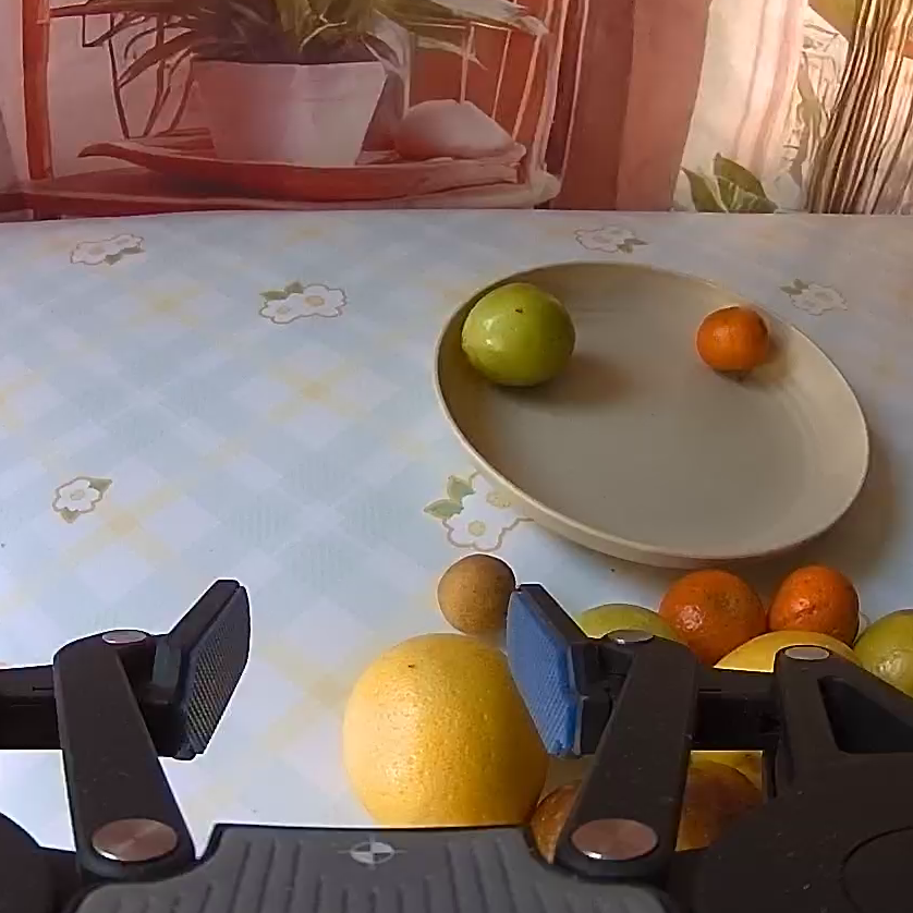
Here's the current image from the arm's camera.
Not the length, the width: how wide is the green fruit located at 520,336? Tell me briefly.
Answer: roughly 46 millimeters
Which of the cream plate and the small orange located at 816,601 is at the front, depth-wise? Tell me briefly.
Answer: the small orange
Need depth of the green fruit located at 520,336 from the camera. Tell me briefly.
Answer: Estimated at 339 millimeters.
